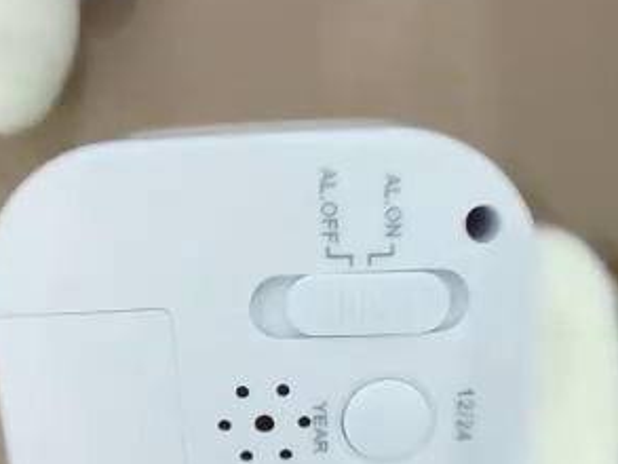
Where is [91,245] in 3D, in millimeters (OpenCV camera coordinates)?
(-24, 1, 84)

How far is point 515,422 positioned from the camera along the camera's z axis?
89 millimetres

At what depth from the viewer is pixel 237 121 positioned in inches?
9.37

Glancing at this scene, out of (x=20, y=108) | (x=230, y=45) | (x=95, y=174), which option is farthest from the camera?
(x=230, y=45)

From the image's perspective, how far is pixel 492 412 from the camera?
8.8 centimetres

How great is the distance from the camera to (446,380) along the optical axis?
0.087 m

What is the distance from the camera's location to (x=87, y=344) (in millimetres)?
85

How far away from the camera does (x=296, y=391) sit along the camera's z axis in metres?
0.086

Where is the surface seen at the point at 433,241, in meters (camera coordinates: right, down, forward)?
(0.014, 0.001, 0.085)

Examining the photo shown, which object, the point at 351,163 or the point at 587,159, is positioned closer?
the point at 351,163

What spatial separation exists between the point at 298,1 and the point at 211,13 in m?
0.028

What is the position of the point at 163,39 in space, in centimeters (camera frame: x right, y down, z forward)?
(-4.5, -6.1, 23.1)

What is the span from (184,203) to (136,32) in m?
0.162

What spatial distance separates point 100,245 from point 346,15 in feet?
0.577

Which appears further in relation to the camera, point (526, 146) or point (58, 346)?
point (526, 146)

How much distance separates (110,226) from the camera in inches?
3.30

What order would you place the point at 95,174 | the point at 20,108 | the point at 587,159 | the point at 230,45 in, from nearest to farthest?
the point at 95,174, the point at 20,108, the point at 230,45, the point at 587,159

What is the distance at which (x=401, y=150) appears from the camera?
0.084 m

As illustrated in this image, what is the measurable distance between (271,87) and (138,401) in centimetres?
16.6

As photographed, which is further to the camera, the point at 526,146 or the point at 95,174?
the point at 526,146

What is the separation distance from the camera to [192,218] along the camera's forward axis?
0.276 ft

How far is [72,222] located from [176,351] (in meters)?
0.019

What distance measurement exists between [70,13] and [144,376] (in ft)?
0.479
